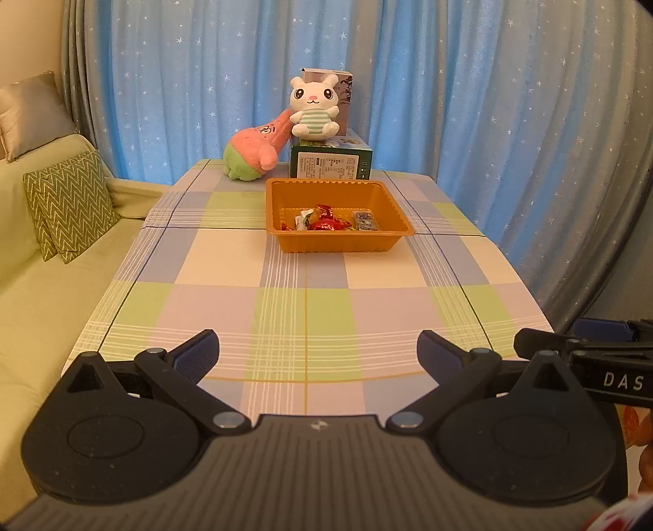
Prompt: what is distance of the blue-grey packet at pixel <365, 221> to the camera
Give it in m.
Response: 0.638

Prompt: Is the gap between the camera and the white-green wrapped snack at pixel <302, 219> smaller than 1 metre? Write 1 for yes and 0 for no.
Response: 1

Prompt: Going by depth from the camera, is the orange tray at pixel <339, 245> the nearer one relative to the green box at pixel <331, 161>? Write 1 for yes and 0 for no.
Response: 1

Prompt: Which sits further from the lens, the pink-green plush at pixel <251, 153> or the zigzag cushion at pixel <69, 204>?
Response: zigzag cushion

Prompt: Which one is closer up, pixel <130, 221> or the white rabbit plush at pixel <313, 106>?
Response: white rabbit plush at pixel <313, 106>

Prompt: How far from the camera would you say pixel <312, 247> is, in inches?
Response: 22.1

